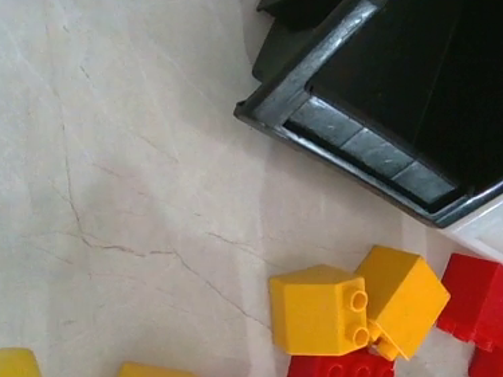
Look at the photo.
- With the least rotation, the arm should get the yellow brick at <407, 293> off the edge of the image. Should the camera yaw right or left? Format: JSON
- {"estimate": "left"}
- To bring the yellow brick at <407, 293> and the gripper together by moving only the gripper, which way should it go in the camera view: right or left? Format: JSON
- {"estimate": "right"}
